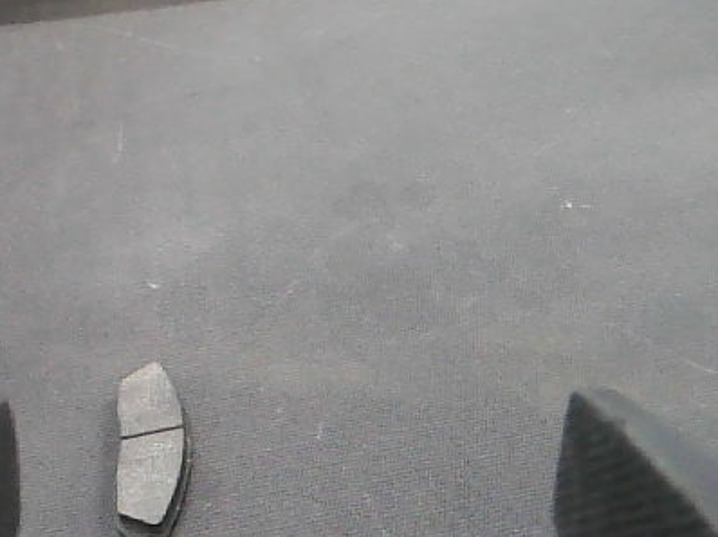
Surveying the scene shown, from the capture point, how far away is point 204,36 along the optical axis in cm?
81.9

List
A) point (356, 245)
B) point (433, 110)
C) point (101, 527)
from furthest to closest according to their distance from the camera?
point (433, 110), point (356, 245), point (101, 527)

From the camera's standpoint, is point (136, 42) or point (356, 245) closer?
point (356, 245)

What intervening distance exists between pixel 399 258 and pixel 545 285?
0.089m

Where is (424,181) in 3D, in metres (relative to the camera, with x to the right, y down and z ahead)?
(0.046, -0.061, 0.625)

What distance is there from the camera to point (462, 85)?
724 mm

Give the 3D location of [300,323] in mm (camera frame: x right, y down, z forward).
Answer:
(-34, 32, 521)

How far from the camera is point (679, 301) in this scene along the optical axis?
0.523m

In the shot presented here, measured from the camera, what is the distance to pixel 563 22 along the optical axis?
80.3 centimetres

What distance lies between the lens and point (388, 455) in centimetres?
44.8

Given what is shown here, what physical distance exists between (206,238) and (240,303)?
72mm

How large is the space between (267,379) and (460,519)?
0.130 meters

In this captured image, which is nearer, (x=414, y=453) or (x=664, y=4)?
(x=414, y=453)

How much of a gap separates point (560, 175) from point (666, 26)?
25.3cm

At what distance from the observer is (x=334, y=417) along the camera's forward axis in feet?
1.533

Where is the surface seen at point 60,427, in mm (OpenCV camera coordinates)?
(-158, 85, 467)

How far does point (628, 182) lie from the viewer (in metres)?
0.613

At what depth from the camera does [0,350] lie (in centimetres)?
51.2

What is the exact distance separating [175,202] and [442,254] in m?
0.194

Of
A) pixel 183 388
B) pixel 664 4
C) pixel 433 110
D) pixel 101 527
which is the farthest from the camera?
pixel 664 4

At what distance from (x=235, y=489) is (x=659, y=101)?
0.449 m

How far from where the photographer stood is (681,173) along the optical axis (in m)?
0.620

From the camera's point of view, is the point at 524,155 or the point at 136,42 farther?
the point at 136,42
